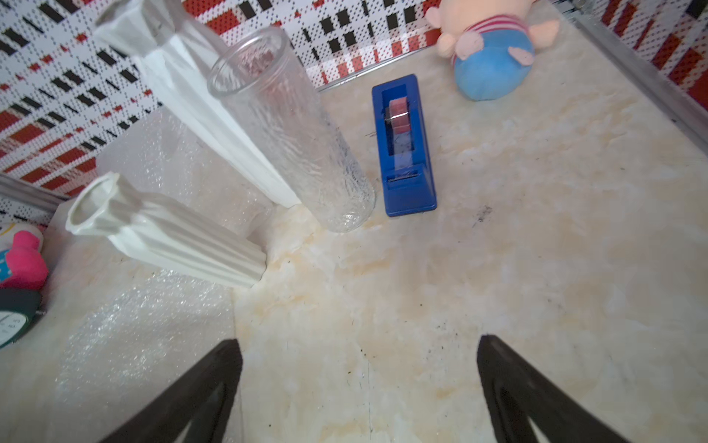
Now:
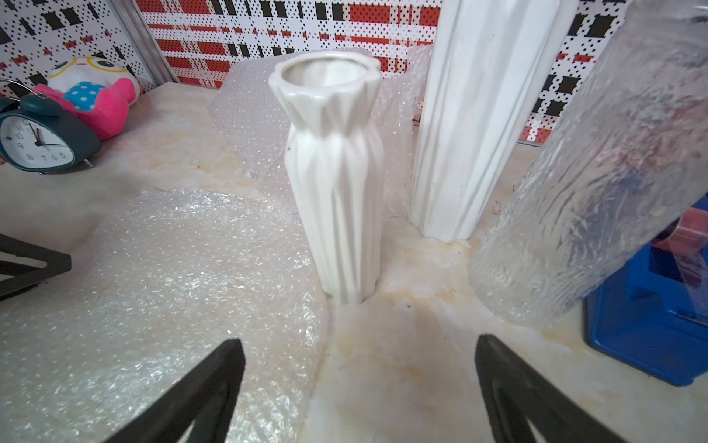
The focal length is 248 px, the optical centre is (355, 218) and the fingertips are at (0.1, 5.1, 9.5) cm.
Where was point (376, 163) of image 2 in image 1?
[165, 219]
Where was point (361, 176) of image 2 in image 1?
[160, 232]
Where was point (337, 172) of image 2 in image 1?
[143, 241]
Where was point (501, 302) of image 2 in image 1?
[338, 223]
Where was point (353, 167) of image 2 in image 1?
[149, 232]
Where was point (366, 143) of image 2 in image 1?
[147, 216]
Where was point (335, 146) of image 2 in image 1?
[128, 232]
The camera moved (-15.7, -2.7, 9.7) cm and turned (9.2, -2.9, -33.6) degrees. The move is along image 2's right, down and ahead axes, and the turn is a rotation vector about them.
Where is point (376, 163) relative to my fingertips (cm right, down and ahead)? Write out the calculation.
Match in image 1: (165, 219)
Lens distortion: small
Corrected for the turn = (165, 219) rotated by (-9.2, 2.9, 33.6) degrees = (205, 159)
Shift in x = 205 - 376 = -171 px
Pixels from centre = 205 - 355 = -150 px
Depth = (focal length · move right - pixels from centre · move ahead) / shift = (248 · (-15.7) - (-150) · 9.7) / (-171) = (-3893.6 - (-1455)) / (-171) = -2438.6 / (-171) = 14.3 cm
Right of the camera ≈ 1.2 cm
Down from the camera ≈ -2.9 cm
From the fingertips = (right, down, depth) - fingertips = (1.2, -2.9, 14.3) - (0.1, 5.1, 9.5) = (1.1, -8.0, 4.8) cm
Would closing now pinch that exact spot? no
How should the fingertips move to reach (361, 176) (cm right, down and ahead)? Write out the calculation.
Match in image 1: (160, 232)
Lens distortion: small
Corrected for the turn = (160, 232) rotated by (-9.2, 2.9, 33.6) degrees = (194, 167)
Shift in x = 194 - 361 = -167 px
Pixels from centre = 194 - 355 = -161 px
Depth = (focal length · move right - pixels from centre · move ahead) / shift = (248 · (-15.7) - (-161) · 9.7) / (-167) = (-3893.6 - (-1561.7)) / (-167) = -2331.9 / (-167) = 14.0 cm
Right of the camera ≈ 0.3 cm
Down from the camera ≈ -2.2 cm
From the fingertips = (right, down, depth) - fingertips = (0.3, -2.2, 14.0) - (0.1, 5.1, 9.5) = (0.2, -7.3, 4.5) cm
Would closing now pinch that exact spot? no
